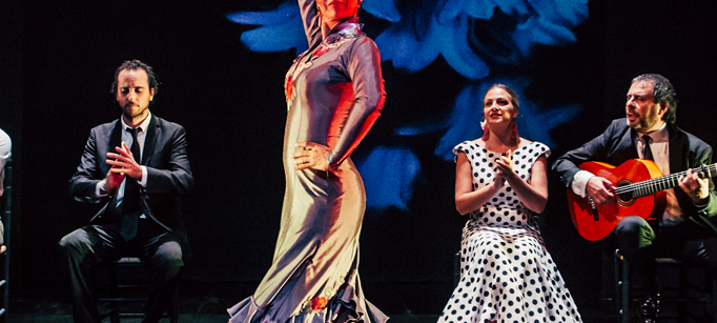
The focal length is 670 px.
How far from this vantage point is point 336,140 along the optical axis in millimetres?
2895

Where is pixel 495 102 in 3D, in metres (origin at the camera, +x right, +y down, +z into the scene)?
(0.75, -0.32, 3.62)

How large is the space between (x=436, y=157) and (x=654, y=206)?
1640mm

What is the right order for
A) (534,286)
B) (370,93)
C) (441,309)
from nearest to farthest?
(370,93)
(534,286)
(441,309)

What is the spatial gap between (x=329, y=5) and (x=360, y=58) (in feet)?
1.04

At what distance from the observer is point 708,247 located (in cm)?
364

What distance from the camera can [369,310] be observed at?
3.16 meters

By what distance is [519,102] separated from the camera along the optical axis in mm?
4986

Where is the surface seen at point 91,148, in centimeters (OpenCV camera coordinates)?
(-151, -7, 382)

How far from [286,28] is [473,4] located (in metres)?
1.39

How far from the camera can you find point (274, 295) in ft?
9.59

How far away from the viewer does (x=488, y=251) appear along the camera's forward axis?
352 centimetres

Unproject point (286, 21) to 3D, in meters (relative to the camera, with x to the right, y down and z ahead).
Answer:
(-0.53, -1.03, 4.88)

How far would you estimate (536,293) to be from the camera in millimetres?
3475

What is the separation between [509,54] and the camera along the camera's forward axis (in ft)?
16.2

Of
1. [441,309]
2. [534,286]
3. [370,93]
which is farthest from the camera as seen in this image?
[441,309]

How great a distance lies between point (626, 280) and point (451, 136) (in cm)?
171

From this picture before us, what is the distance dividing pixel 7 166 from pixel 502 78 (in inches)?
132

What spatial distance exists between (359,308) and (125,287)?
1665 millimetres

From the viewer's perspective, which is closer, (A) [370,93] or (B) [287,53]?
(A) [370,93]

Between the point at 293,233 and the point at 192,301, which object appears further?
the point at 192,301

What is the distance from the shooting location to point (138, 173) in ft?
11.6

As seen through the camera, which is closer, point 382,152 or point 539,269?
point 539,269
